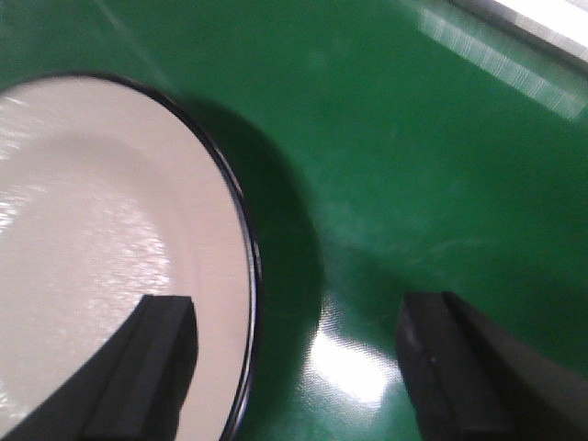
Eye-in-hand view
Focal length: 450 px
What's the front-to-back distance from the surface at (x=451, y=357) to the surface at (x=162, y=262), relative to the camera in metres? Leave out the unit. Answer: 0.134
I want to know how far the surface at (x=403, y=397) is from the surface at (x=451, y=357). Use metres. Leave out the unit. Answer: 0.122
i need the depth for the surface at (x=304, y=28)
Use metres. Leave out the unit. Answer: 0.241
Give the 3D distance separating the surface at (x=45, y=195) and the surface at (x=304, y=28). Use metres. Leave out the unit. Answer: 0.166
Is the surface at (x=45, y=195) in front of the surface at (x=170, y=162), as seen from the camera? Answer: No.
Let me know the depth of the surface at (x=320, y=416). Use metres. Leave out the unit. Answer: 0.216
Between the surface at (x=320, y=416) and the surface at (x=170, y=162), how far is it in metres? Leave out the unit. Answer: 0.138
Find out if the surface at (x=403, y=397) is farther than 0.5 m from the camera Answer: No.
